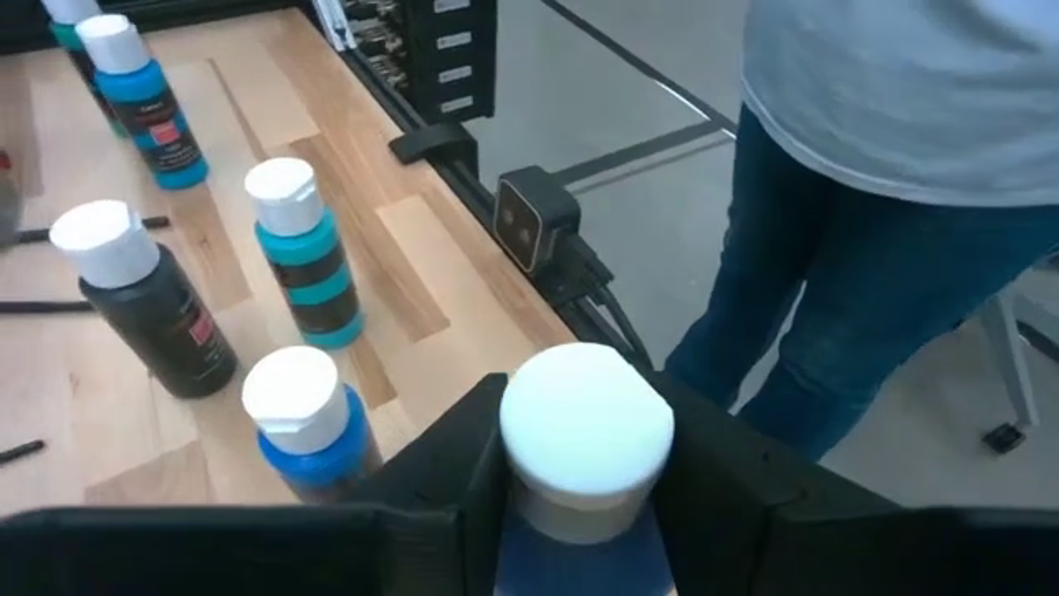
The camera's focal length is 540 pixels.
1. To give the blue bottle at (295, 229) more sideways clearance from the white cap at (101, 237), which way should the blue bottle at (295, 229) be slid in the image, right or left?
Right.
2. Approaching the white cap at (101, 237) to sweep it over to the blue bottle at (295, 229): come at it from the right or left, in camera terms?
Left.
